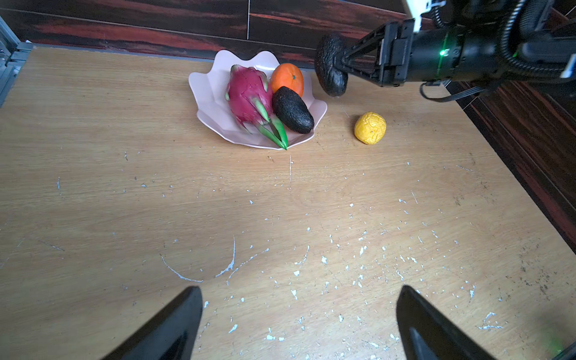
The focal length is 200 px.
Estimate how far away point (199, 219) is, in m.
0.307
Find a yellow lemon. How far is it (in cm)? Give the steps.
Pixel: (370, 127)
Edge pixels: (357, 120), (383, 136)
Apparent size = sqrt((383 - 357)**2 + (136 - 120)**2) = 31 px
Physical size ~ 6.7 cm
Depth = focal length * physical size / apparent size = 200 * 6.7 / 31 = 43.2 cm
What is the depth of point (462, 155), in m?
0.558
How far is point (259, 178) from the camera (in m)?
0.365
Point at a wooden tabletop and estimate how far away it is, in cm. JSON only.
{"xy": [280, 218], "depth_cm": 34.0}
